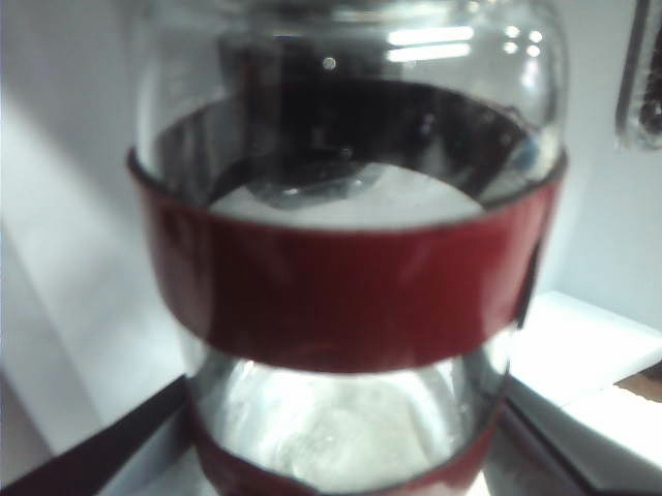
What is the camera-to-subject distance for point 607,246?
0.772 feet

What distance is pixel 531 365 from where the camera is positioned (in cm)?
22.5

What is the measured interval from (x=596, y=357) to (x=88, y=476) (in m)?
0.235

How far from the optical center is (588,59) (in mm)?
210

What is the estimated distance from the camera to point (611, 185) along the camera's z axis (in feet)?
0.736

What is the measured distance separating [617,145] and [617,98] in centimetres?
2.1

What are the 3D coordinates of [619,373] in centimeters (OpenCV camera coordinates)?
(13.0, 5.8, 21.9)

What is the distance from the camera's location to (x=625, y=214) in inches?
8.78

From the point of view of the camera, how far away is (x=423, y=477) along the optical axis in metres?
0.056

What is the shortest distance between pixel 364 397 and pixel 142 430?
2.6 cm

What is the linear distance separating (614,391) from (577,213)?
89mm

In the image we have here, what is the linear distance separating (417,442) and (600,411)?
193mm

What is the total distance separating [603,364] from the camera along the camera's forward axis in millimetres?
223

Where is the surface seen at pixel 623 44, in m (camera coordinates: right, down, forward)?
(0.119, -0.086, 0.197)

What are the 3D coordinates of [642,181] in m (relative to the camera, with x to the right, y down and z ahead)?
(0.135, -0.030, 0.210)

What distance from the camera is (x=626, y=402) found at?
215 mm

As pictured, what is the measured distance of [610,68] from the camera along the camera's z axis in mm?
205
